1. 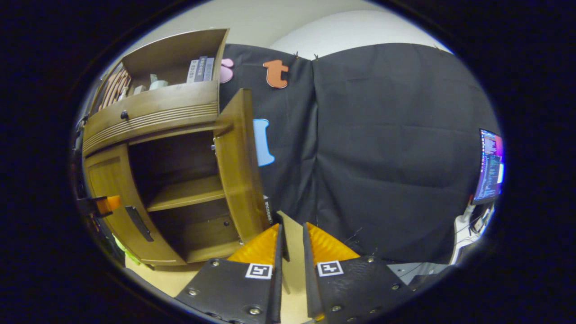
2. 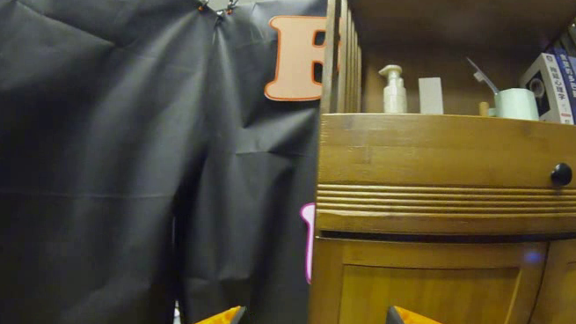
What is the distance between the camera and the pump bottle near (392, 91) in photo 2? 51.9 centimeters
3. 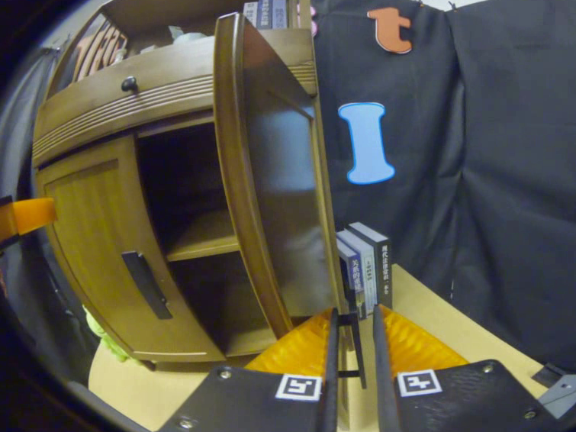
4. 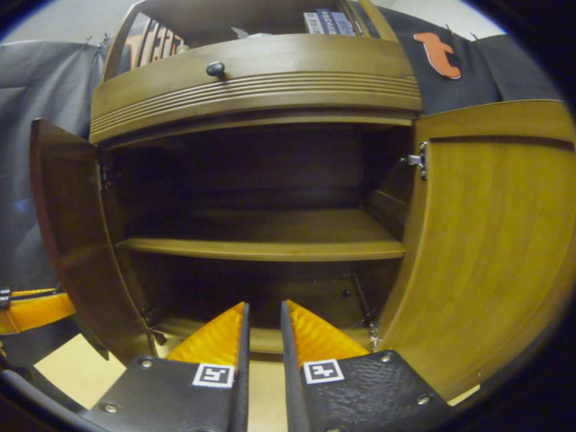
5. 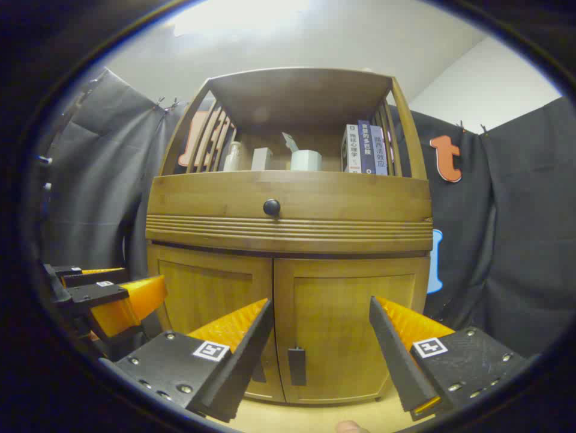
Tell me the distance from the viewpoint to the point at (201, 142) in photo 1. 57.9 centimeters
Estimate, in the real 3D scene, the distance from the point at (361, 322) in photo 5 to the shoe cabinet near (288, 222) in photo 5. 21.9 centimeters
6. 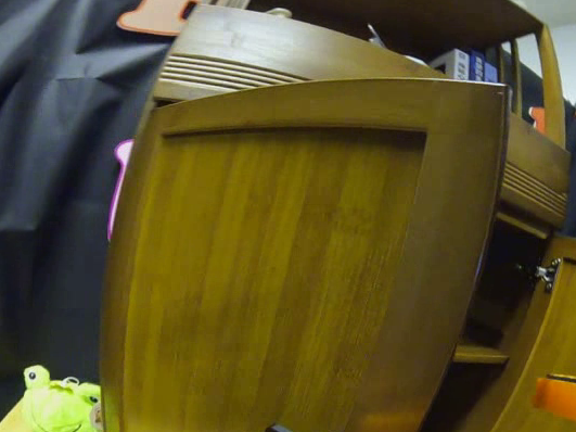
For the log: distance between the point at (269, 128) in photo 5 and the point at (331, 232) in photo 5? 69.9 centimeters
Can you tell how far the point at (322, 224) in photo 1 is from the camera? 110.3 centimeters
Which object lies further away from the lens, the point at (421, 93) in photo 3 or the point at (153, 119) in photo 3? the point at (421, 93) in photo 3
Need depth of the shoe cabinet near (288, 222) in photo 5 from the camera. 28.1 centimeters
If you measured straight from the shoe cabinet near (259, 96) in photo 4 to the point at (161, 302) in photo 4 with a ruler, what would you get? 59.0 centimeters
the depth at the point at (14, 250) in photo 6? 47.3 centimeters
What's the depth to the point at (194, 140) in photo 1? 55.8 centimeters
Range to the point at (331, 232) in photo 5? 27.2 centimeters
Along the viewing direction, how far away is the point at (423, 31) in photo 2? 59.4 centimeters
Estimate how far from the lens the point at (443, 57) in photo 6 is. 61.0 centimeters
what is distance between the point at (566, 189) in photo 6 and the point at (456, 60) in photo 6 35.8 centimeters
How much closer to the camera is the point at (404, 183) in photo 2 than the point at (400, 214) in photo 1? 32.1 centimeters
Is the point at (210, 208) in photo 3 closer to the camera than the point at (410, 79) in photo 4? no
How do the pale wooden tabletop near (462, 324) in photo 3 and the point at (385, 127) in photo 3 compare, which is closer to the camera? the pale wooden tabletop near (462, 324) in photo 3
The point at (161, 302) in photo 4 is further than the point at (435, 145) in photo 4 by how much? 27.9 centimeters
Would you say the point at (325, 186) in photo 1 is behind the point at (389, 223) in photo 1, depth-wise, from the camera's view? yes
